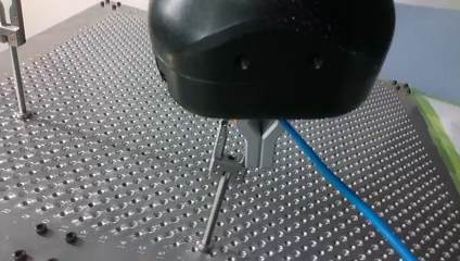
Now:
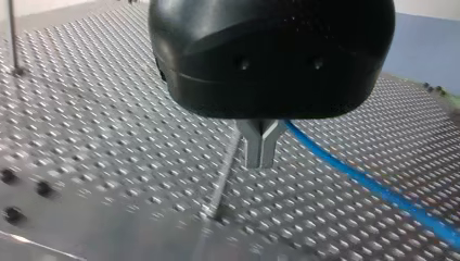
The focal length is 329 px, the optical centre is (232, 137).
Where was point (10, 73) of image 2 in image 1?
[19, 118]
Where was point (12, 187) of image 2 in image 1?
[48, 239]
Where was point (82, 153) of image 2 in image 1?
[96, 200]
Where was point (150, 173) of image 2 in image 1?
[152, 213]
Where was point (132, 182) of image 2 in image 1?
[138, 223]
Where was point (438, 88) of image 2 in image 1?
[405, 85]
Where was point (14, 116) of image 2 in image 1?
[34, 167]
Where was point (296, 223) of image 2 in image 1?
[269, 249]
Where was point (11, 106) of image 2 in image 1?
[28, 155]
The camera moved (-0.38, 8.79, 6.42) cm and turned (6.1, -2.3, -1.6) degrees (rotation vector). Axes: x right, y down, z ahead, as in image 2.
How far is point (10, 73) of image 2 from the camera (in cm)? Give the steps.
In image 1: (19, 118)
Lens distortion: small
With the camera's turn undone = (19, 118) rotated by (-6.1, 2.3, 1.6) degrees = (38, 147)
Shift in y = 147 − 73 = 74 px
Pixels from centre = 147 − 137 = 10 px
Depth = (focal length × move down − pixels from centre × move ahead) / shift = (329 × 8.79 − 10 × 6.42) / 74 = (2891.91 − 64.2) / 74 = 2827.71 / 74 = 38.2 cm
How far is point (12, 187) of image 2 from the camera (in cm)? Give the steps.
In image 1: (48, 239)
Lens distortion: small
With the camera's turn undone = (48, 239) rotated by (-6.1, 2.3, 1.6) degrees = (55, 271)
Shift in y = 271 − 187 = 84 px
Pixels from centre = 271 − 137 = 134 px
Depth = (focal length × move down − pixels from centre × move ahead) / shift = (329 × 8.79 − 134 × 6.42) / 84 = (2891.91 − 860.28) / 84 = 2031.63 / 84 = 24.2 cm
